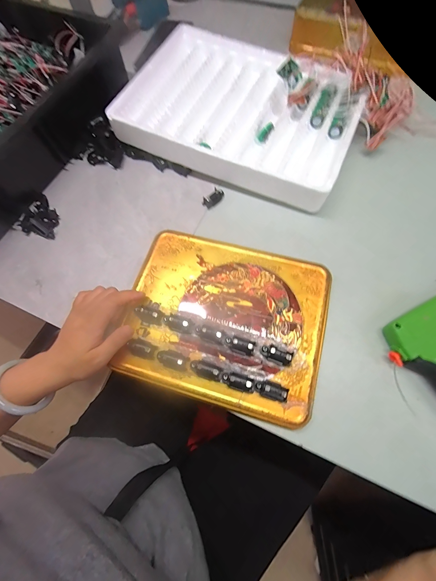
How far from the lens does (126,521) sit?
296 mm

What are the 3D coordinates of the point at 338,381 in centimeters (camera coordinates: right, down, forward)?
(13.4, 10.1, 27.7)

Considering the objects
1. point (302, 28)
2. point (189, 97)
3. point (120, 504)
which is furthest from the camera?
point (302, 28)

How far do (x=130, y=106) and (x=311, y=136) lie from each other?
0.923 ft

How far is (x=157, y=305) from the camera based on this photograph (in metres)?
0.31

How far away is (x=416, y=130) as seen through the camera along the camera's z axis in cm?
38.9

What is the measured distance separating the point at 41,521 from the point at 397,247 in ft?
1.58

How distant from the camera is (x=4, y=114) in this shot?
39.2 cm

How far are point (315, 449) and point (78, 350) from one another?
0.27 m

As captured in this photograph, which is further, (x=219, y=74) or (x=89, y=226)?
(x=219, y=74)

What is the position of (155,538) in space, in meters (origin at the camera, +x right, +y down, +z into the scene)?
(-0.075, 0.296, 0.299)

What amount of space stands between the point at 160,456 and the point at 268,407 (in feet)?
0.83

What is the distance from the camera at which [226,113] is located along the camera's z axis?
15.31 inches

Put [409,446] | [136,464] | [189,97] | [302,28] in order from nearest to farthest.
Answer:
1. [409,446]
2. [136,464]
3. [189,97]
4. [302,28]

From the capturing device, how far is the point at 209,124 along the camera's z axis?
0.38 m

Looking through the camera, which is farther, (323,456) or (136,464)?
(136,464)

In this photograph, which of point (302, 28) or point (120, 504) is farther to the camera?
point (302, 28)

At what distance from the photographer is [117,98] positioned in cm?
37.7

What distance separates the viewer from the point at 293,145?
0.37m

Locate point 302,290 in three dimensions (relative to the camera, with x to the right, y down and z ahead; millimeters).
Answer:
(103, 0, 305)

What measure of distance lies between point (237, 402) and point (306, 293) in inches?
5.88

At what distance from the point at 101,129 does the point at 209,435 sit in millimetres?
579

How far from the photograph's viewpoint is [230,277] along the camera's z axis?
1.042ft
